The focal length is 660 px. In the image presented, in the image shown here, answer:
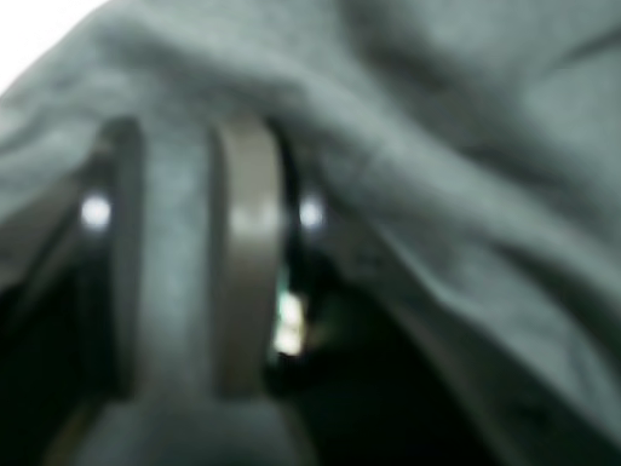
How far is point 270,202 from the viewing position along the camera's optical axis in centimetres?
9.4

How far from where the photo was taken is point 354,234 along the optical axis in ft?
0.308

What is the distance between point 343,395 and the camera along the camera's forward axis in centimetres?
8.9

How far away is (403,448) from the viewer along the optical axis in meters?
0.076

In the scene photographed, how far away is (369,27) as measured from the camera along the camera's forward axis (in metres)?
0.124

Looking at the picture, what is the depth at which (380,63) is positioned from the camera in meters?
0.126

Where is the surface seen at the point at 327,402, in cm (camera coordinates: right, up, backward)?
(0.2, -2.3, -9.2)

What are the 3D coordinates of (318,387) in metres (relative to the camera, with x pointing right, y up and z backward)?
(0.001, -0.021, -0.094)

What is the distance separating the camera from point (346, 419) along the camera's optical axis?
8.8cm

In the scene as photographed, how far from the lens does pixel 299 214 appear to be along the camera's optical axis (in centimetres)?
9.4

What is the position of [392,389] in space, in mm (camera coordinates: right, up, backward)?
(9, -17, -78)

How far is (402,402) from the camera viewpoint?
76mm
